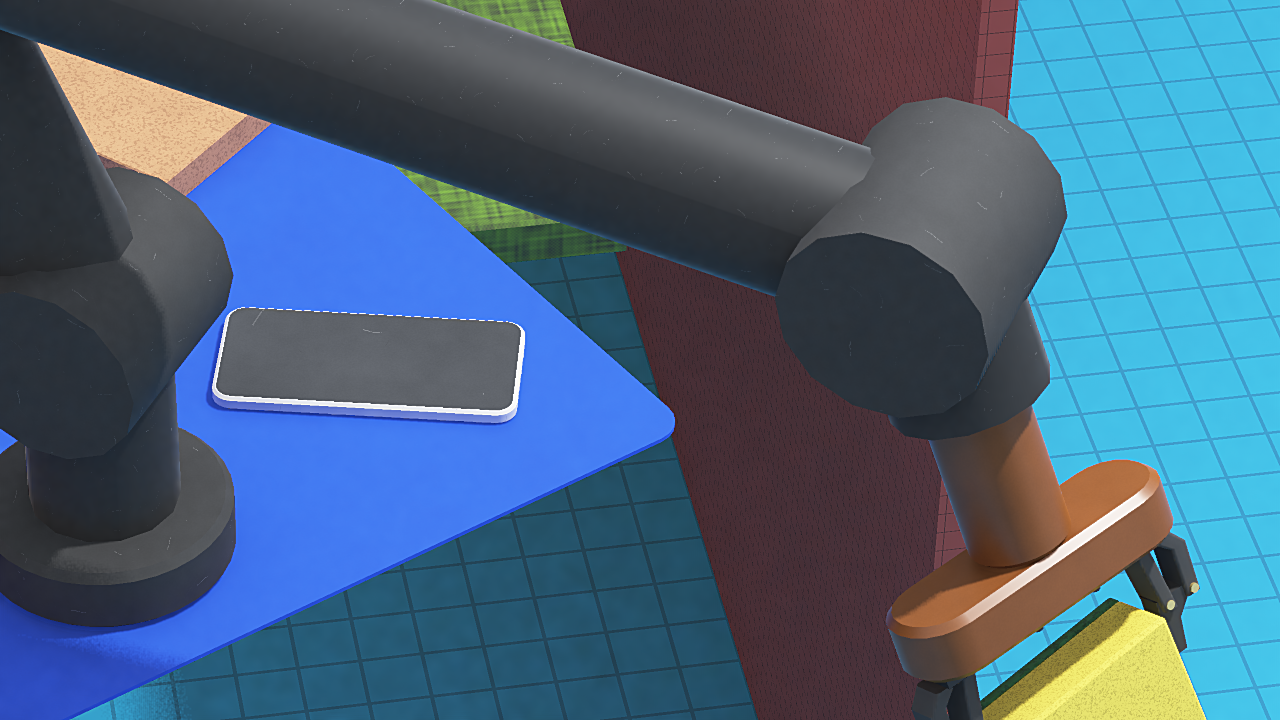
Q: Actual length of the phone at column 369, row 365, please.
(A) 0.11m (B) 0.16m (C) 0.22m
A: B
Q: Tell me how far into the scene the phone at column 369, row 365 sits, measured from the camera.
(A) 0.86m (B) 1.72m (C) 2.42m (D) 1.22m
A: C
